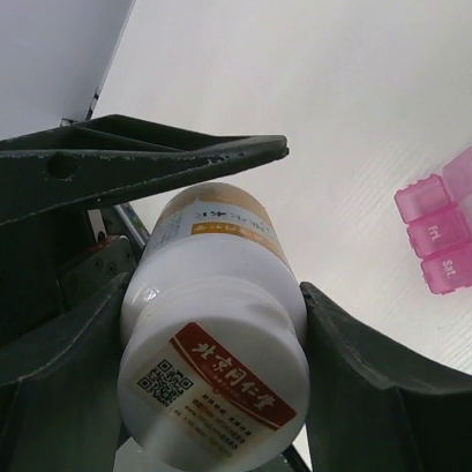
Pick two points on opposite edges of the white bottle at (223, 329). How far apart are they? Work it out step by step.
Actual span: about 4.7 cm
Endpoints: (121, 329), (305, 329)
Apparent span = 305 - 121 = 184 px
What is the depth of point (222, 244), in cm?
11.6
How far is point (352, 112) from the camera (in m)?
0.406
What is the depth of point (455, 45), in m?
0.343
